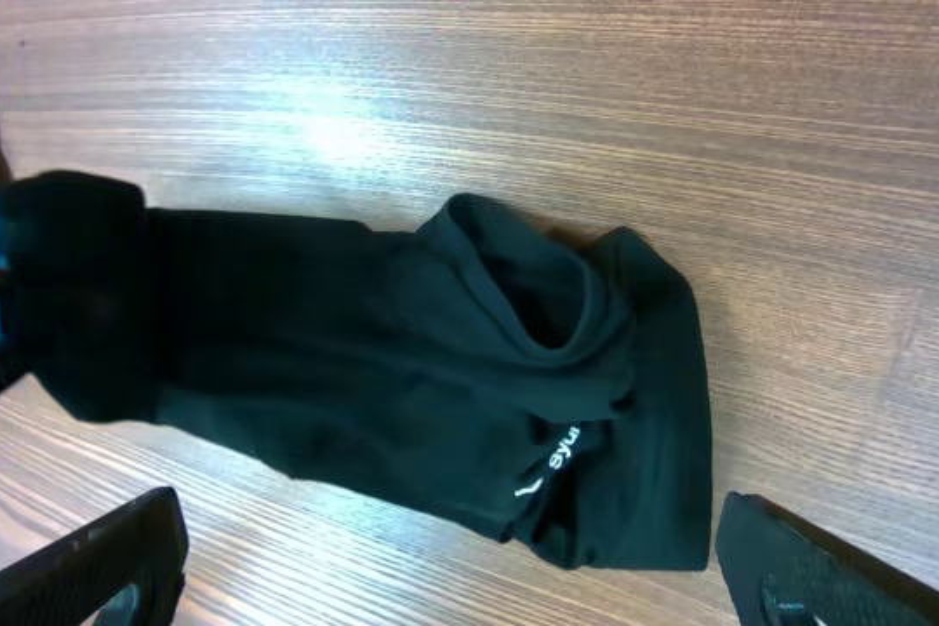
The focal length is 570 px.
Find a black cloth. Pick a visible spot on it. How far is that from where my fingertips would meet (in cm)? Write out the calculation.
Where the fingertips would meet: at (462, 518), depth ≈ 9.5 cm
Black cloth: at (452, 366), depth ≈ 32.7 cm
Ahead = object depth − fingertip depth = 32.7 − 9.5 = 23.2 cm
Right of the fingertips ≈ -0.6 cm
Down from the fingertips ≈ -0.3 cm
Straight-line distance = √(ahead² + right² + down²) = √(23.2² + (-0.6)² + (-0.3)²) = 23.2 cm
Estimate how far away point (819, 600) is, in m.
0.071
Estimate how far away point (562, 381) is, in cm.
29.6
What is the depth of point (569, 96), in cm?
30.9
